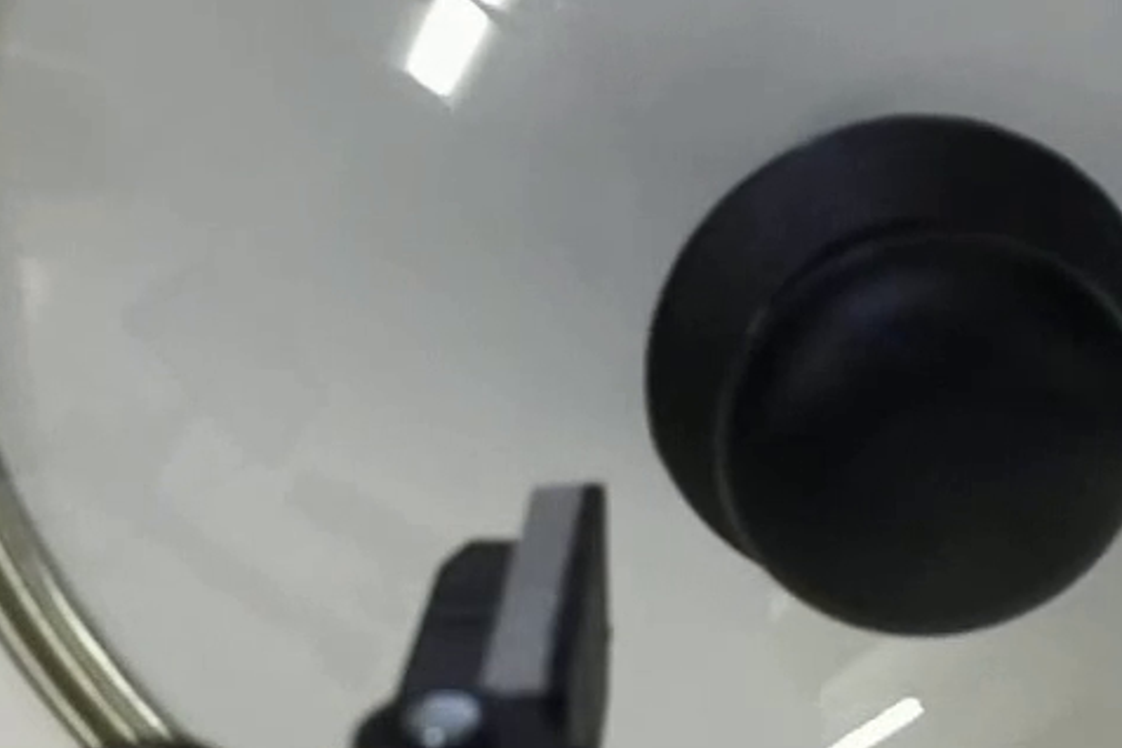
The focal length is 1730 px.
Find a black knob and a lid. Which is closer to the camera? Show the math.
Black knob: pixel (906, 323), depth ~ 17.1 cm
Lid: pixel (906, 29), depth ~ 22.5 cm
Comparison: 17.1 < 22.5
Answer: black knob
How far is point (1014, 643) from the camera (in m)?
0.263
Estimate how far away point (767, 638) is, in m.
0.260
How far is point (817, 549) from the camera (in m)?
0.179
